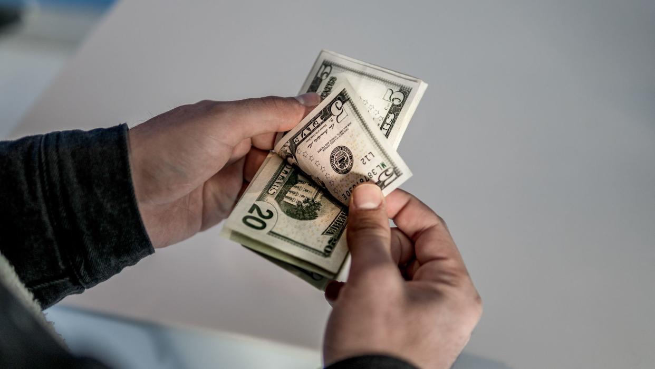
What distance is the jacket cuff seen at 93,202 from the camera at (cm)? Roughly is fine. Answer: 36 centimeters
